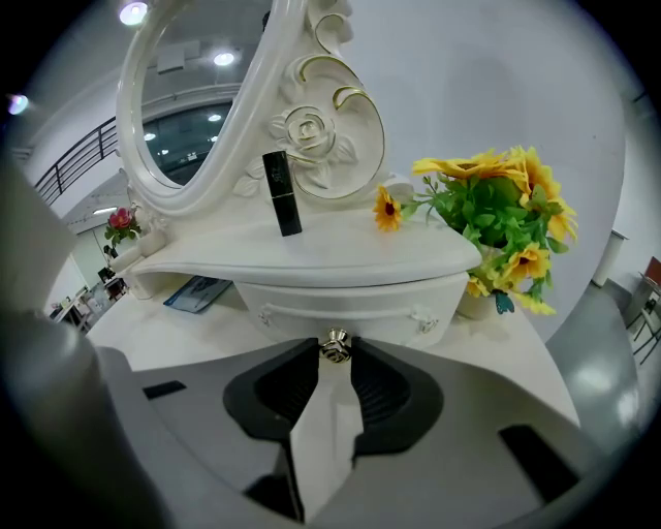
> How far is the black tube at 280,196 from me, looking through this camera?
~0.125 m.
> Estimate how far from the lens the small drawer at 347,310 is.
~0.104 m.
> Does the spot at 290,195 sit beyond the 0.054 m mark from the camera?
Yes.
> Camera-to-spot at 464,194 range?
~0.100 m.
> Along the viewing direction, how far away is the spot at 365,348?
~0.087 m.
